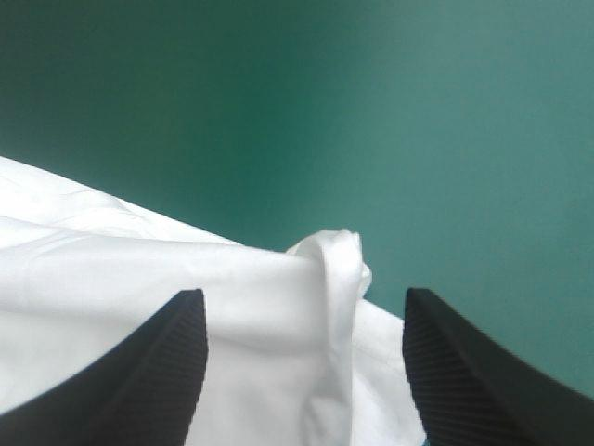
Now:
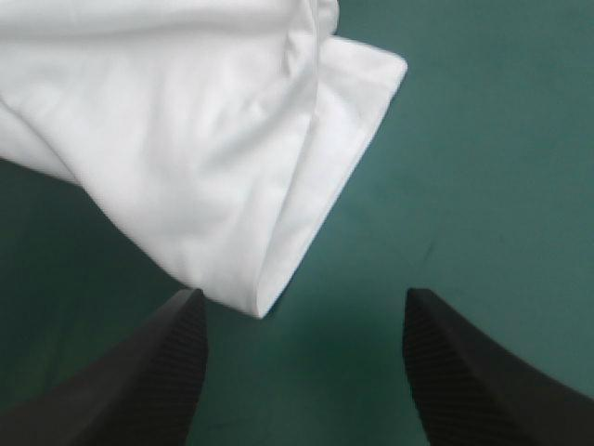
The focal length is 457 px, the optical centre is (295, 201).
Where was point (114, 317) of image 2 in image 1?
out of view
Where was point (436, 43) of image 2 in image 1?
[492, 317]
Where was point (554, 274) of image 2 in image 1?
out of view
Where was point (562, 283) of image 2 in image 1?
out of view
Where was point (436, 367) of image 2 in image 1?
on the gripper
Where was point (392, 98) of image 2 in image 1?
hidden
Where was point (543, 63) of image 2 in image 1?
out of view
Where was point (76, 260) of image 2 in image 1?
out of view
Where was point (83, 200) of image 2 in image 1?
out of view
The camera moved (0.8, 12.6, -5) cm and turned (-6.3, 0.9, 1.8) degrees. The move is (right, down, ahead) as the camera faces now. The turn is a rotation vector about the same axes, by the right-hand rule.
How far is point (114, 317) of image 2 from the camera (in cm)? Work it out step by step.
Same point in image 1: out of view, so can't triangulate
Estimated depth ≈ 26.4 cm
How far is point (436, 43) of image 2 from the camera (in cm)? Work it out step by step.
Same point in image 1: (492, 317)
Lens distortion: small
Corrected for the turn = (492, 317) rotated by (6.3, -0.9, -1.8) degrees = (482, 258)
Disparity in y = 258 − 43 = 215 px
Pixels from centre = 258 − 201 = 57 px
Depth = (focal length × move down − pixels from centre × move ahead) / disparity = (457 × 12.6 − 57 × (-5)) / 215 = (5758.2 − (-285)) / 215 = 6043.2 / 215 = 28.1 cm
